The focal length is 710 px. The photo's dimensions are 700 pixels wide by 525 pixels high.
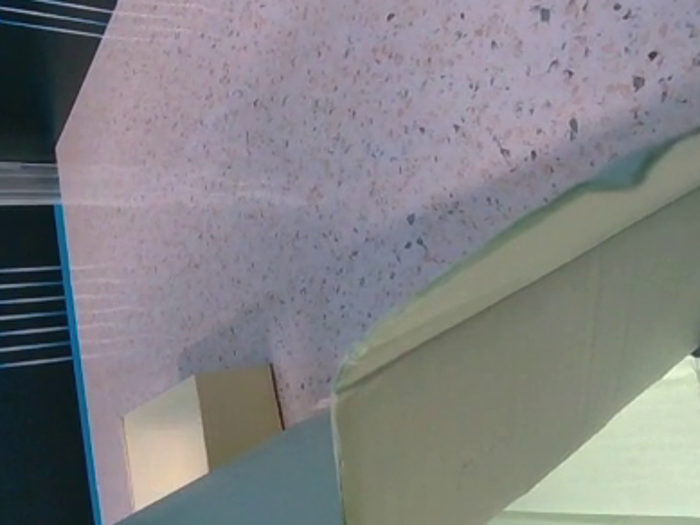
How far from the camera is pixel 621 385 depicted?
0.14 m

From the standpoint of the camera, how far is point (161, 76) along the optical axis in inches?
18.19

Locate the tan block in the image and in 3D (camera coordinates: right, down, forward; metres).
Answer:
[204, 419], at (-0.066, 0.072, 0.315)

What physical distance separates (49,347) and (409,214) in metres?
0.70

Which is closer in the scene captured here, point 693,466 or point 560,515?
point 693,466

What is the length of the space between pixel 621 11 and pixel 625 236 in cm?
7.3

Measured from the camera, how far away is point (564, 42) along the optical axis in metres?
0.19

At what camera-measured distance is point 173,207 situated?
45.6 centimetres

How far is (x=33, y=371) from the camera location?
0.81 m

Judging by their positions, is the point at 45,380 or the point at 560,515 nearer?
the point at 560,515

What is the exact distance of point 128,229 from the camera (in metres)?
0.55

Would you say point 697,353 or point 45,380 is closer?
point 697,353

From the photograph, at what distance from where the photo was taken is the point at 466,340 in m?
0.10

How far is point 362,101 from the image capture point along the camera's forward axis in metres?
0.27

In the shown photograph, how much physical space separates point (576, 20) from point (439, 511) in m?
0.13

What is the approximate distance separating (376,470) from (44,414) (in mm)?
806

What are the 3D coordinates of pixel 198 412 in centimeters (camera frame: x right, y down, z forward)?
(-6.9, 6.9, 31.6)

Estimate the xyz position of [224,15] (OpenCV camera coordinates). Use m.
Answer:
(-0.064, -0.126, 0.371)
